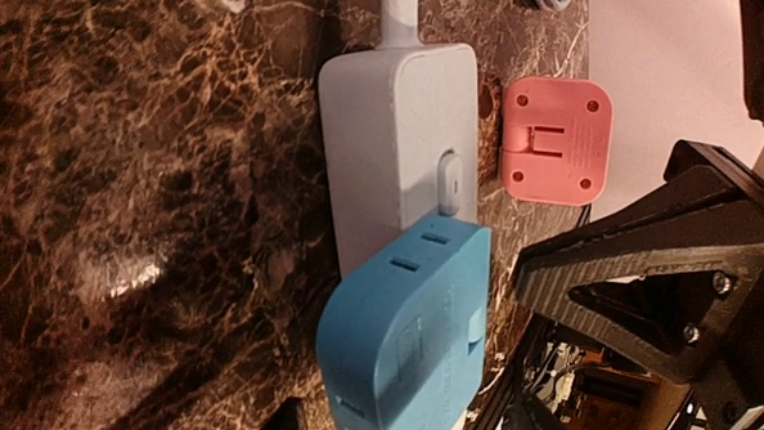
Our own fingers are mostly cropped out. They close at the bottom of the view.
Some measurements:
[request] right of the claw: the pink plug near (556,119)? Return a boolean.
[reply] True
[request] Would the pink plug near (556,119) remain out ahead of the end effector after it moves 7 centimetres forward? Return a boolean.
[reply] True
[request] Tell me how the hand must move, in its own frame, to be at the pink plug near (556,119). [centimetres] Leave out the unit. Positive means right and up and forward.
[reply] (7.5, 3.0, 14.3)
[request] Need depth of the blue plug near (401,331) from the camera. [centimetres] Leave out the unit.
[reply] 8.3
